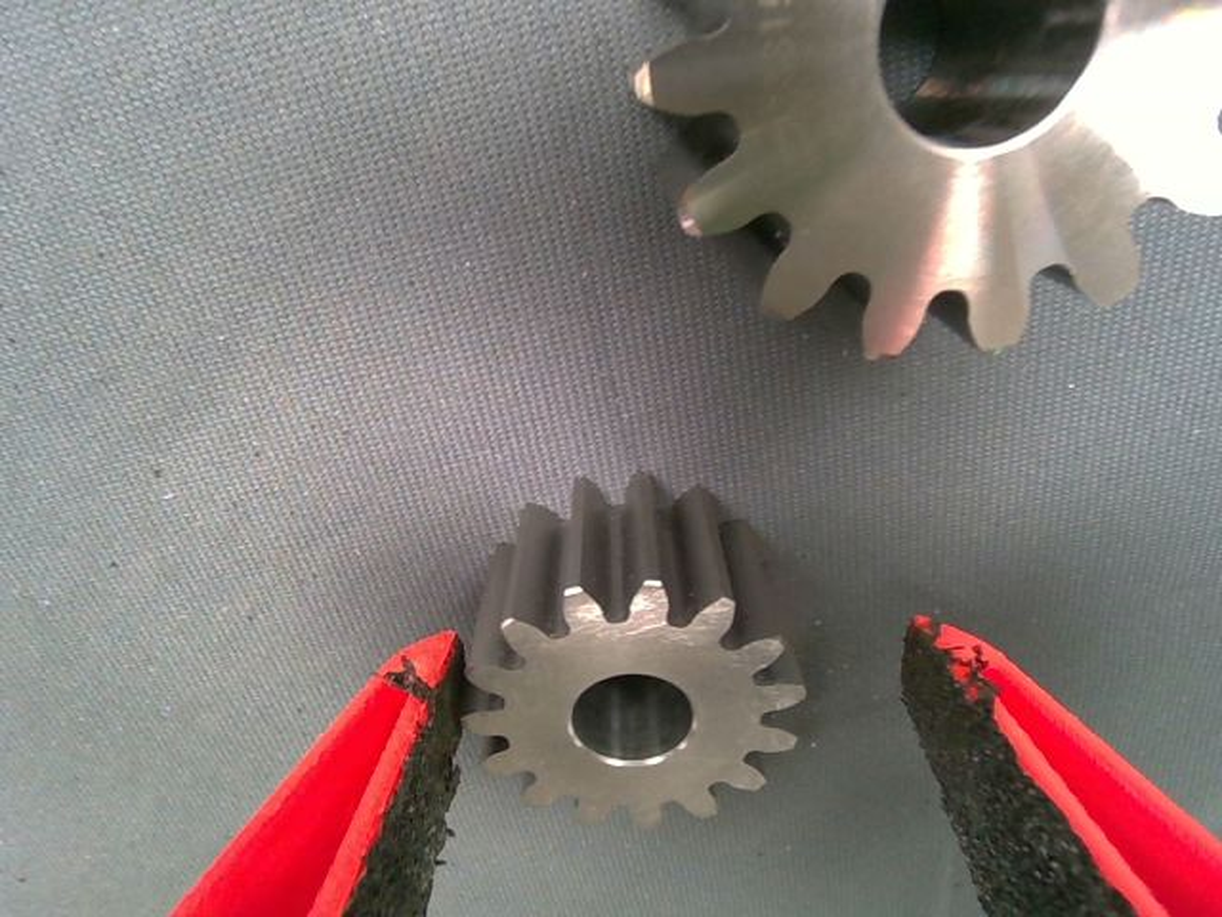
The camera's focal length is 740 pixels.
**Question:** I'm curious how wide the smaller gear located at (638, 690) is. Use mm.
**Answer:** 39 mm

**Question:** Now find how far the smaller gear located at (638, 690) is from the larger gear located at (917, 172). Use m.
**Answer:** 0.068 m

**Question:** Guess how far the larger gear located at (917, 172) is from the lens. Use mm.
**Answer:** 58 mm

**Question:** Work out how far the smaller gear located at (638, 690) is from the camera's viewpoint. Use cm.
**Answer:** 9.4 cm

